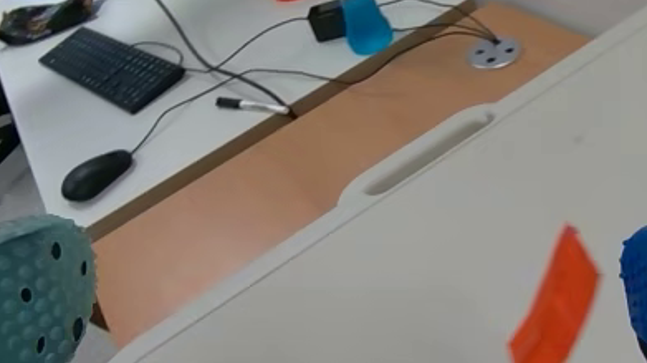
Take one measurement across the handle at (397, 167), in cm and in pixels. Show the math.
True size ≈ 12.6 cm
Edge pixels: (340, 205), (491, 107)
Size in pixels = √((491 − 340)² + (205 − 107)²) = 180 px
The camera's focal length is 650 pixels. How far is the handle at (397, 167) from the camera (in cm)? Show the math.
Distance from the camera = focal length × true size / size in pixels = 650 × 12.6 / 180 = 45.5 cm
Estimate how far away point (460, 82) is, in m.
0.870
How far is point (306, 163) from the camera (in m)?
0.828
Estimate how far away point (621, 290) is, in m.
0.324
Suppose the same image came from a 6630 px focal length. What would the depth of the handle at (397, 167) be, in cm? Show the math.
Distance from the camera = focal length × true size / size in pixels = 6630 × 12.6 / 180 = 464.1 cm
